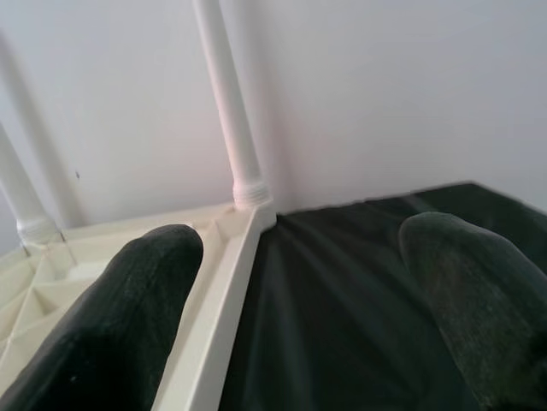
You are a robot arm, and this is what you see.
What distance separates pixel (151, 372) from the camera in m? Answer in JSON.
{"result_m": 0.067}

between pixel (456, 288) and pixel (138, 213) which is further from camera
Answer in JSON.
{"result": "pixel (138, 213)"}

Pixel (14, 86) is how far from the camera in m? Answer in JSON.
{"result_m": 0.497}

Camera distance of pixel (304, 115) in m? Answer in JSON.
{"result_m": 0.471}

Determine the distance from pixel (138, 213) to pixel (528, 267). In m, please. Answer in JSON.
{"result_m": 0.521}

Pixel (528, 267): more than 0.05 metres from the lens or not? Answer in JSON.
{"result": true}

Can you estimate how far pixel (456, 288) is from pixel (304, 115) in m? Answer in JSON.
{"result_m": 0.419}

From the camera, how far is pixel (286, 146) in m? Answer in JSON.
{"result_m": 0.479}

